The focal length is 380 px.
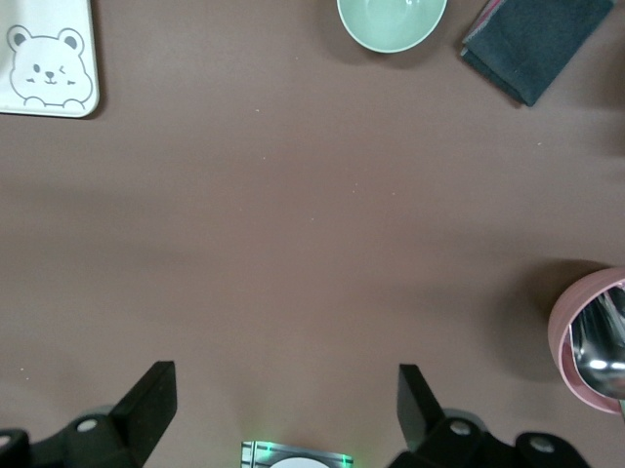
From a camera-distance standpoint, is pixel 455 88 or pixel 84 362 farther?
pixel 84 362

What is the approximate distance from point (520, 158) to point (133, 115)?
0.52 m

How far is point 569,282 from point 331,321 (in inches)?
13.49

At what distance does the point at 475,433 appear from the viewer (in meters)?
0.10

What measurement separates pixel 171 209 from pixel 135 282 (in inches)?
5.37

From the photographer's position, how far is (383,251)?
1.762ft

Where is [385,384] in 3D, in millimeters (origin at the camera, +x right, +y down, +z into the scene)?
(111, 236, 594)

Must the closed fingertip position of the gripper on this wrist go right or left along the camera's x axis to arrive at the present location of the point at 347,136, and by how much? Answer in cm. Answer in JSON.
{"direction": "right", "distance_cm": 5.3}

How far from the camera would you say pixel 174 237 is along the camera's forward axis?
558 mm

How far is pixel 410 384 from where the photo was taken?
129 mm

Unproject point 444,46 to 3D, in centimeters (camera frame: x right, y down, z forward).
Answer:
(16.0, -23.3, 46.1)

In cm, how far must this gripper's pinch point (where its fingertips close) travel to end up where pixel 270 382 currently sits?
48.6

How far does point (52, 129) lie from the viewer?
0.53 metres

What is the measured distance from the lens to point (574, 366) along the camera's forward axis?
0.48 m

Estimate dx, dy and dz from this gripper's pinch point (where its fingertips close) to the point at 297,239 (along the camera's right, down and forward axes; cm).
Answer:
(-1.4, -5.4, 37.9)

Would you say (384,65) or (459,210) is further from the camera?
(459,210)

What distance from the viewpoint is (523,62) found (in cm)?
44.1

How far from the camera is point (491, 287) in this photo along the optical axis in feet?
1.76

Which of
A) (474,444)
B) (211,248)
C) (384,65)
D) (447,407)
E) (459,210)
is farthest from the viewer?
(447,407)

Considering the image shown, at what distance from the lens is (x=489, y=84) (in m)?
0.47

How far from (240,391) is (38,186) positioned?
0.44 metres

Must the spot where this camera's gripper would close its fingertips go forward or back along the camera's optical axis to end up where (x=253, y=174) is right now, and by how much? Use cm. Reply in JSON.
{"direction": "forward", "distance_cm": 35.9}

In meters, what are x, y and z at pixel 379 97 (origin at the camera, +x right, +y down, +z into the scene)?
(0.083, -0.177, 0.483)

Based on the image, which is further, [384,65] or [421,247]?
[421,247]

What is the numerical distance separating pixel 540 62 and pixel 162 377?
0.51 metres

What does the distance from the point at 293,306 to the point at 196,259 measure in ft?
0.53

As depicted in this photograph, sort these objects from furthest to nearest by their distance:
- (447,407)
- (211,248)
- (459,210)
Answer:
(447,407) > (211,248) > (459,210)
